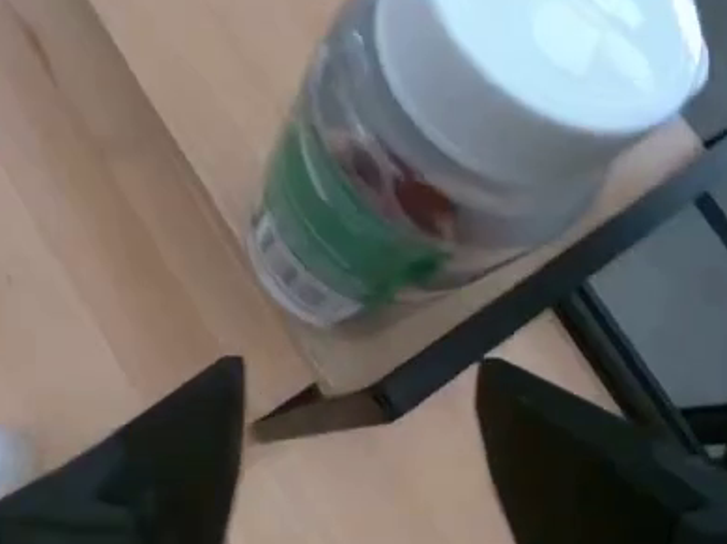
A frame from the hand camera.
[INFO] fingertip-to-white cap at (473, 133) displacement (cm): right 2 / up 4 / forward 0
